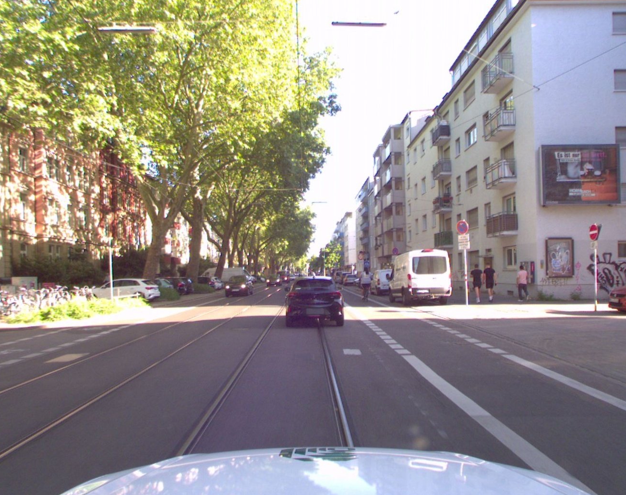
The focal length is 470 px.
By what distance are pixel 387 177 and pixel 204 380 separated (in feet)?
165

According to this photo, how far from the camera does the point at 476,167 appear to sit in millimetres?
30654

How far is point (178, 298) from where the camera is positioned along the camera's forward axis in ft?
99.8

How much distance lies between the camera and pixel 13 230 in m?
33.5

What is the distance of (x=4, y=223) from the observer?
32.5 m

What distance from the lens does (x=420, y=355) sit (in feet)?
28.6

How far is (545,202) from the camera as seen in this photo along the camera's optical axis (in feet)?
71.6

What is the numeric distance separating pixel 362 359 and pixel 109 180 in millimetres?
48765

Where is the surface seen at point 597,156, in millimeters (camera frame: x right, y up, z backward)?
(13267, 4153, -21999)

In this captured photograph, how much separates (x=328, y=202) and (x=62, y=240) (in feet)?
79.1

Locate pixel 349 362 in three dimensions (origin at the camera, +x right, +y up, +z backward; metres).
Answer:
(0.64, -1.95, -7.90)

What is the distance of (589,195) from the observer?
21940mm

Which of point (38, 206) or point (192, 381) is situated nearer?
point (192, 381)

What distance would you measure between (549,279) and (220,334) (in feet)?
56.0

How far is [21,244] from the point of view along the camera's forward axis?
1377 inches

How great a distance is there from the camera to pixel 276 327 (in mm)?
13177

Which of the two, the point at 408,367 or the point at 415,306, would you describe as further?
the point at 415,306

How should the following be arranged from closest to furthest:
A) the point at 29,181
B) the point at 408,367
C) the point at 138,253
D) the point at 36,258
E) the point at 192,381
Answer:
the point at 192,381
the point at 408,367
the point at 36,258
the point at 29,181
the point at 138,253

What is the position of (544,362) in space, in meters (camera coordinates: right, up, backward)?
(4.02, -1.97, -8.00)

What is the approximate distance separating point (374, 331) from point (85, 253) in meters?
38.7

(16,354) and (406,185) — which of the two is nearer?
(16,354)

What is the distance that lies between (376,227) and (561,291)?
4210 centimetres

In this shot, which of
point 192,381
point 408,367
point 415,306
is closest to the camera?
point 192,381
